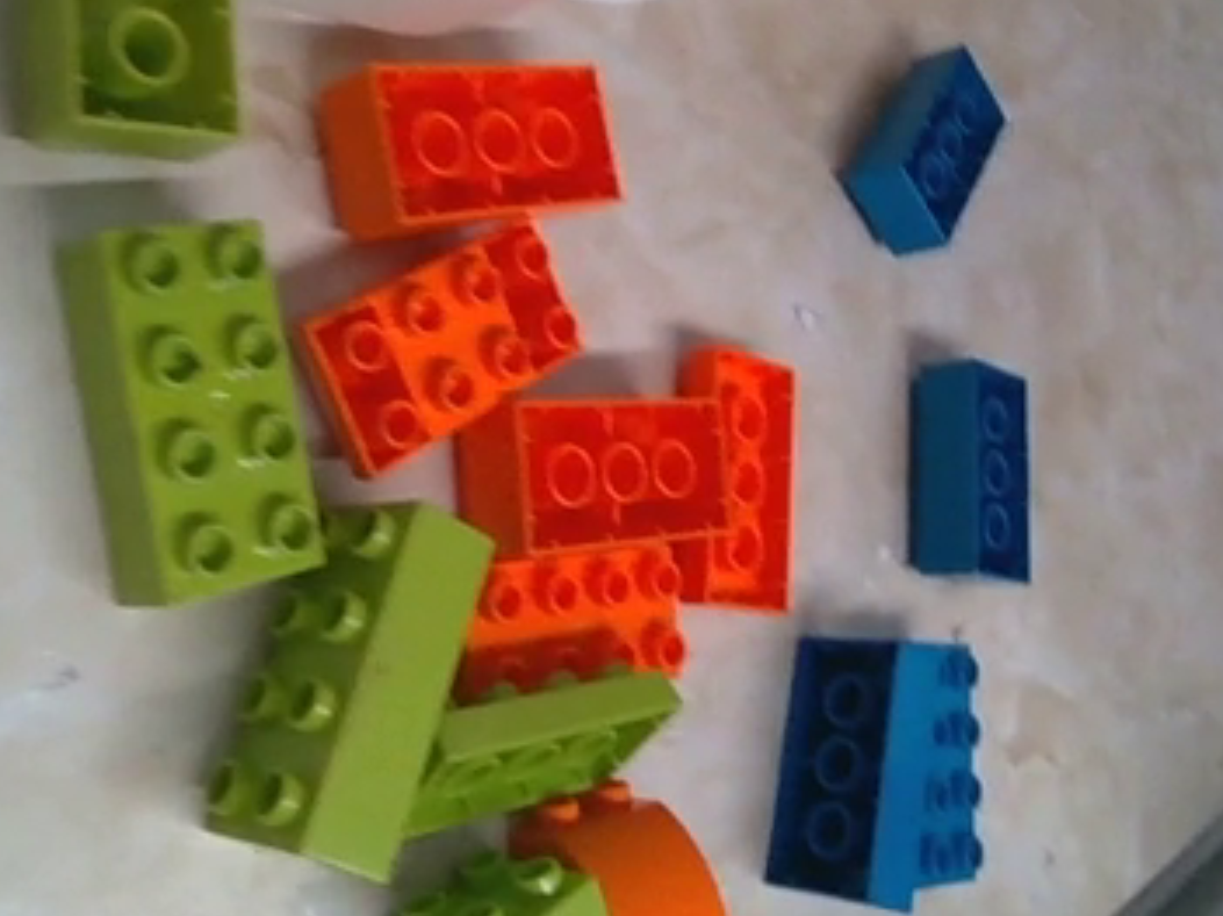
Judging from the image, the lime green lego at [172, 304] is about 6.1 cm long.
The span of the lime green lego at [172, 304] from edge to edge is 3.5 cm.
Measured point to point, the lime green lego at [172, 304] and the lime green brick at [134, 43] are 4.7 cm apart.
